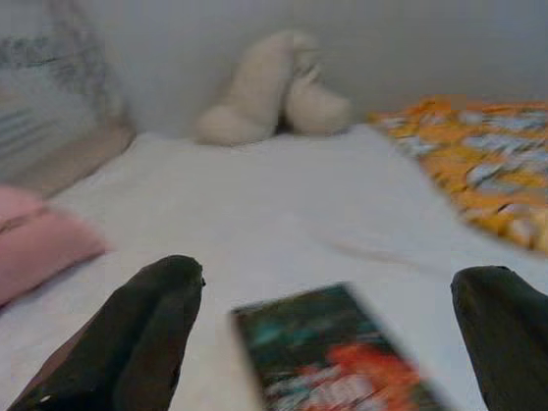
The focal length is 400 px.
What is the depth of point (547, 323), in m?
0.071
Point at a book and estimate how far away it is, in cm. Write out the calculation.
Pixel: (343, 383)
Opposite edges: (265, 410), (401, 353)
Size in the image = √((401 − 265)² + (410 − 353)²) = 147 px
True size ≈ 13.9 cm
Depth = focal length × true size / size in the image = 400 × 13.9 / 147 = 37.8 cm
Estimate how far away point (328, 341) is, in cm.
40.2
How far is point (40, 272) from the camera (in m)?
0.489
